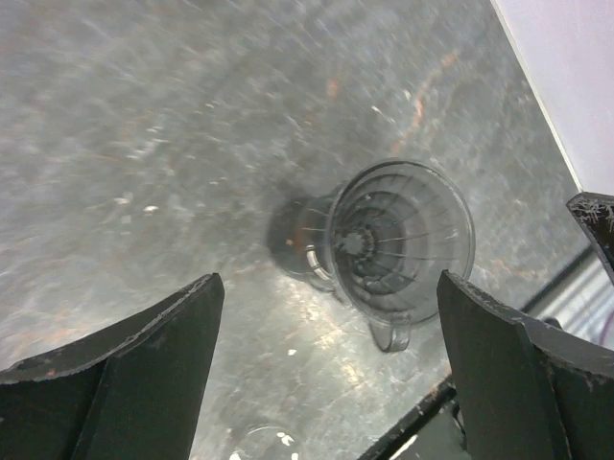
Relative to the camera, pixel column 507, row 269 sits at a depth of 53 cm.
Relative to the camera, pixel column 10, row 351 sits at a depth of 37 cm.
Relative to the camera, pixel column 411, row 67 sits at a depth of 49 cm.
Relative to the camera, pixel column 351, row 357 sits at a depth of 46 cm.
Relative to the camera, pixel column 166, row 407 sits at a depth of 10 cm.
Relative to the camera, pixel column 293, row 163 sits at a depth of 45 cm.
